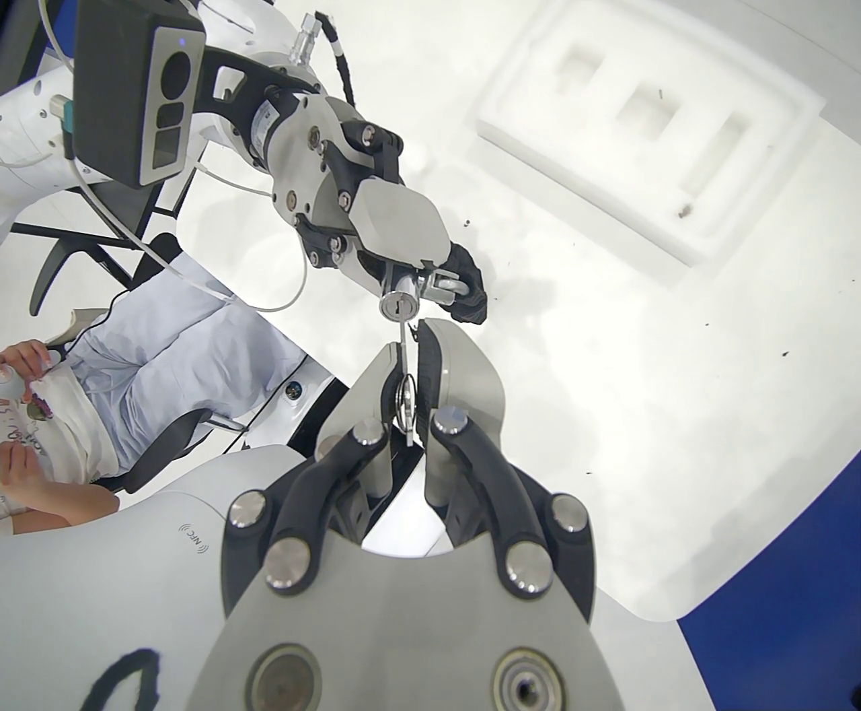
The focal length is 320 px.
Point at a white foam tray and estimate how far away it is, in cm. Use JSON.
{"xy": [646, 133], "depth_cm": 32.6}
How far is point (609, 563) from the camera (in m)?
0.40
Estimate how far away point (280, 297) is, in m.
0.51
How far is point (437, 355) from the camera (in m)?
0.11
